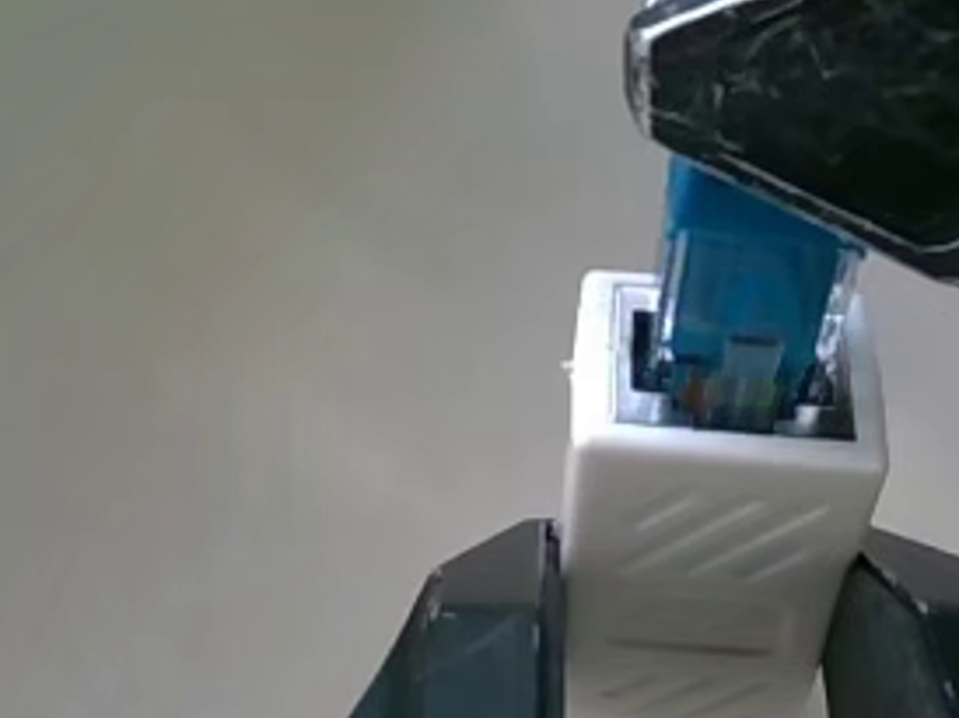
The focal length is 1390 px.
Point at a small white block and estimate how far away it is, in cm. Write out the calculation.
Position in the image: (705, 541)
Endpoints: (561, 508), (865, 530)
Span in the image = √((865 − 561)² + (530 − 508)²) = 305 px
Real span ≈ 1.9 cm
Depth = focal length × real span ÷ span in the image = 1390 × 1.9 ÷ 305 = 8.7 cm
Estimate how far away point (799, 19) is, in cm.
6.4
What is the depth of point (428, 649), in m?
0.08
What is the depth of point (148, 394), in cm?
11.7
